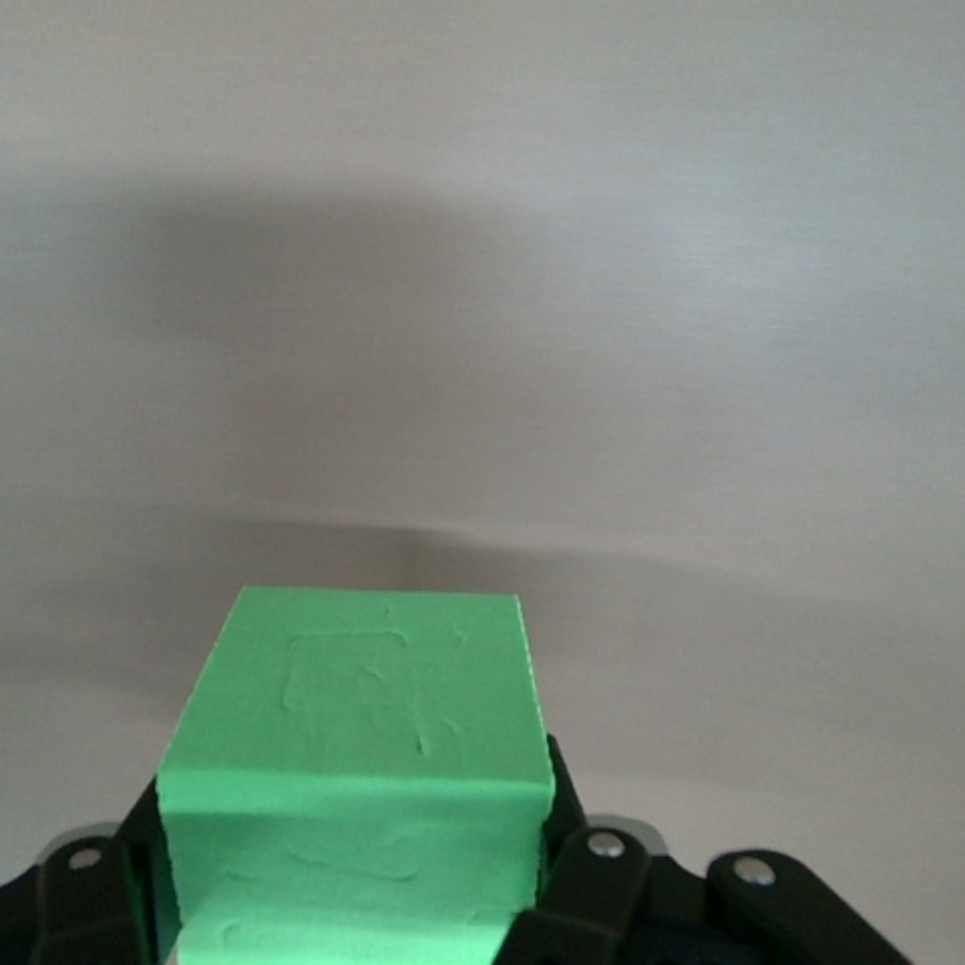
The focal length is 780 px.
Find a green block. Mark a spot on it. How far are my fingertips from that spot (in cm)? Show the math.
Where the fingertips would meet: pixel (365, 769), depth: about 16.4 cm
Green block: pixel (356, 785), depth: about 11.8 cm
Forward = object depth - fingertip depth = 11.8 - 16.4 = -4.6 cm
Right of the fingertips: about 0.2 cm
Down from the fingertips: about -1.4 cm
Straight-line distance = sqrt(forward^2 + right^2 + down^2) = sqrt((-4.6)^2 + 0.2^2 + (-1.4)^2) = 4.8 cm
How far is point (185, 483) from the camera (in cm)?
21.8
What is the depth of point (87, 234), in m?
0.200
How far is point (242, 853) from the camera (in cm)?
12.2
